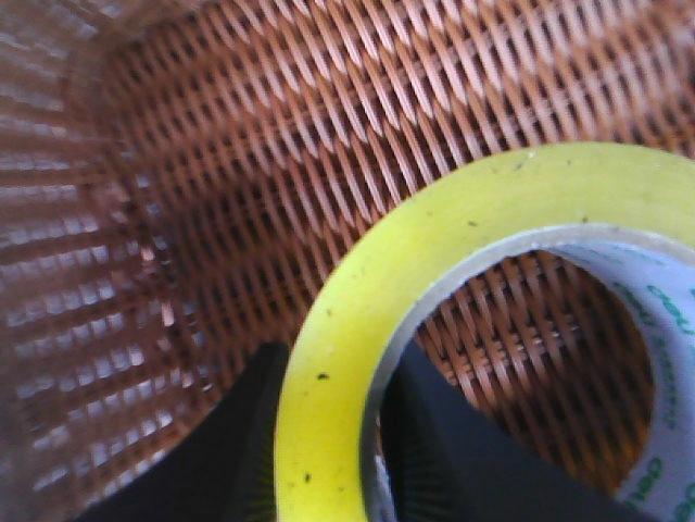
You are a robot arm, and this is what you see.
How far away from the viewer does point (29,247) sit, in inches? Point (29,247) sits about 6.1 in away.
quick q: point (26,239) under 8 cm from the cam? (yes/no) no
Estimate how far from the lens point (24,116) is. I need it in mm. About 171 mm from the camera.
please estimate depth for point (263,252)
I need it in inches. About 7.0 in from the camera.
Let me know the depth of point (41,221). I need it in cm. Looks like 16.2 cm.
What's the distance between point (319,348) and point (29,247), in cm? Best guess: 11.1 cm.
